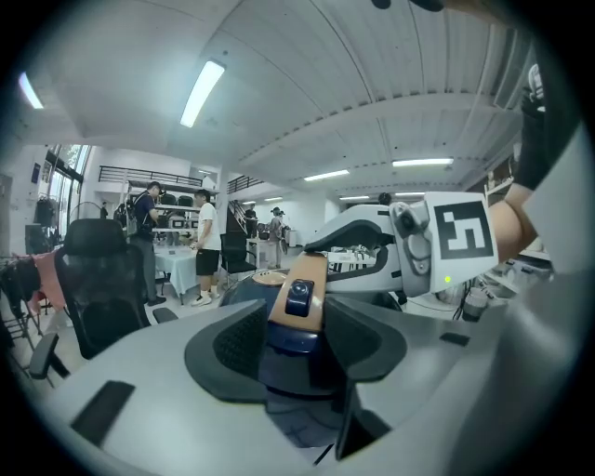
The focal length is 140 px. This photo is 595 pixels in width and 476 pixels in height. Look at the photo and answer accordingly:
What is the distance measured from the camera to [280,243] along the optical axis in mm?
3826

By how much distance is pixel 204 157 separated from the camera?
284.5 centimetres

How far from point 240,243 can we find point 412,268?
2709 millimetres

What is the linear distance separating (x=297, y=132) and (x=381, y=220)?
109.33 inches

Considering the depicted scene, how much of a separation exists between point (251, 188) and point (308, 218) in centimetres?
268.7

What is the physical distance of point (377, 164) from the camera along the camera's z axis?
3195 mm

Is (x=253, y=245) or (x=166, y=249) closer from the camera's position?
(x=166, y=249)

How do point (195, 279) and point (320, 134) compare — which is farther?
point (320, 134)

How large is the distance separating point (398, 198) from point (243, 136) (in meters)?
5.729

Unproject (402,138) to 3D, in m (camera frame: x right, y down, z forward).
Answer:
(2.024, -1.820, 1.984)

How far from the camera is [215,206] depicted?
2.896 metres

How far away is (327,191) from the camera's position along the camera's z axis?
5.128 metres

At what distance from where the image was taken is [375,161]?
309.4 cm

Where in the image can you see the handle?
[299,297]

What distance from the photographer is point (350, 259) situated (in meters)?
1.741

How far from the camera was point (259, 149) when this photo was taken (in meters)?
2.898

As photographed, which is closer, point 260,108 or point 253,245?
point 260,108

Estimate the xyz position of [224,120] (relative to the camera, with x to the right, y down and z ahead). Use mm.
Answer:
(-1205, -1914, 1839)
